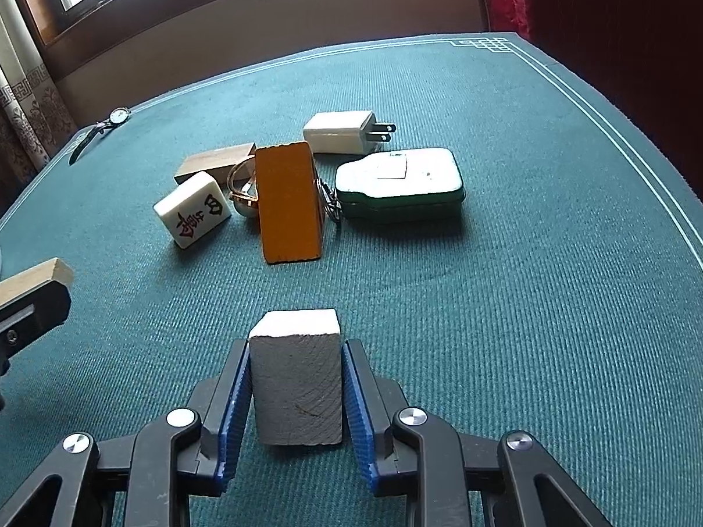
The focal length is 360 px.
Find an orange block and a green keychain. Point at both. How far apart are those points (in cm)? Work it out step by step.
Orange block: pixel (286, 176), depth ≈ 17.3 cm
Green keychain: pixel (412, 184), depth ≈ 16.3 cm
Offset in the image plane ≈ 6.1 cm
Depth offset = 17.3 - 16.3 = 1.0 cm
Distance = √(offset in the image plane² + depth offset²) = √(6.1² + 1.0²) = 6.2 cm
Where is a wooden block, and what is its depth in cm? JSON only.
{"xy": [296, 362], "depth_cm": 10.8}
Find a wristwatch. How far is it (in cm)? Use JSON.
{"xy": [121, 113], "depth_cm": 47.7}
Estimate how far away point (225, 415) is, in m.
0.080
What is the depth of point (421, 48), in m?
0.362
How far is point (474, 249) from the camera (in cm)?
15.1
